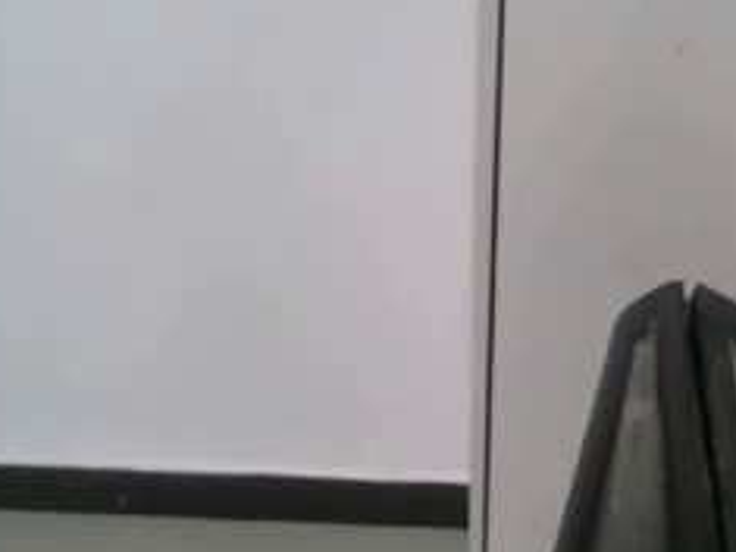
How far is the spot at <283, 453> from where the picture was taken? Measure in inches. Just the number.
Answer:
30.8
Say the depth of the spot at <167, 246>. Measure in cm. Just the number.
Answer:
67.8
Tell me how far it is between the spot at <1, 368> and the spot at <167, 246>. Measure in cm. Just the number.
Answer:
17.2
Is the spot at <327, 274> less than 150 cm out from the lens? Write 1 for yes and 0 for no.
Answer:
1
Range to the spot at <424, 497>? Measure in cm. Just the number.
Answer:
78.9
